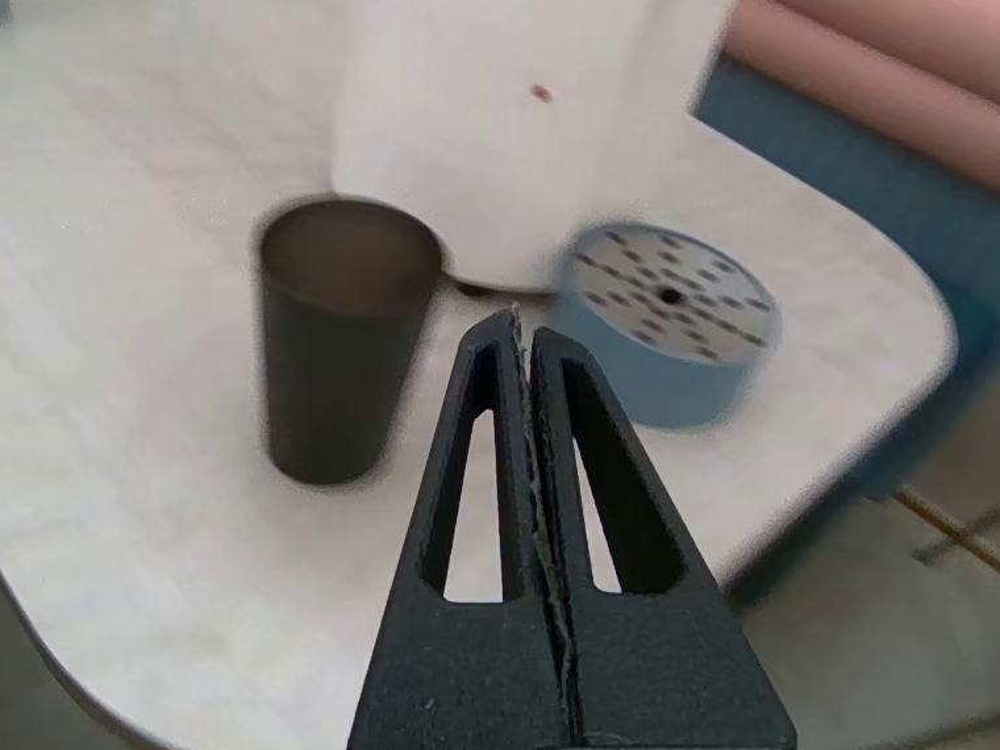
Give your best guess for how wide the cup at (348, 253) is. In millimeters, please. Digits only.
Answer: 61
Measure the cup at (348, 253) for me, longest side. In millimeters, please. Digits only.
Answer: 124
Checking: how far is the round blue-grey perforated drip tray at (663, 305) from my camera right now, in millimeters? Digits only.
Answer: 466
